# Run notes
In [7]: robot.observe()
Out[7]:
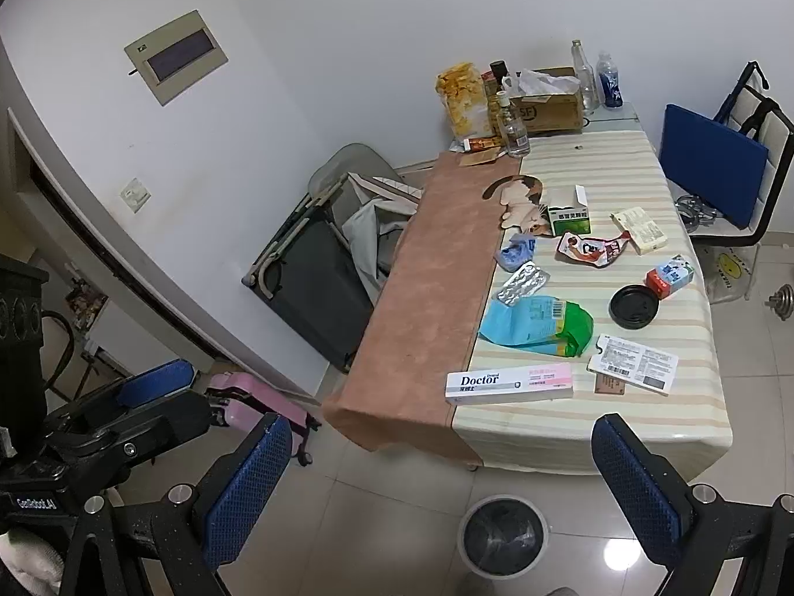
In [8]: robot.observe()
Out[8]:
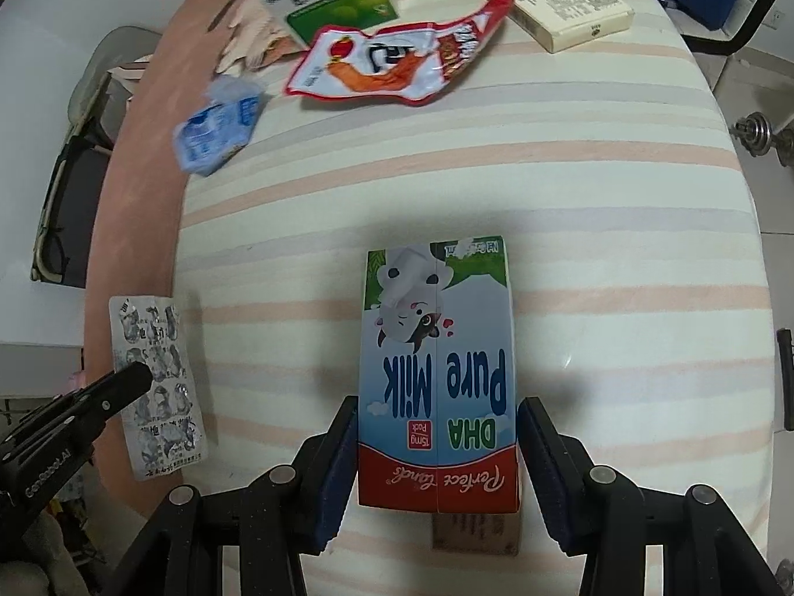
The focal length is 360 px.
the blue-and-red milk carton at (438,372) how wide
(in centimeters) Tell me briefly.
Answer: Roughly 4.6 cm.
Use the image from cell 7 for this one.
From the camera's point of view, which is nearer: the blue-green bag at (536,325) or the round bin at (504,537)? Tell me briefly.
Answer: The blue-green bag, by the look of it.
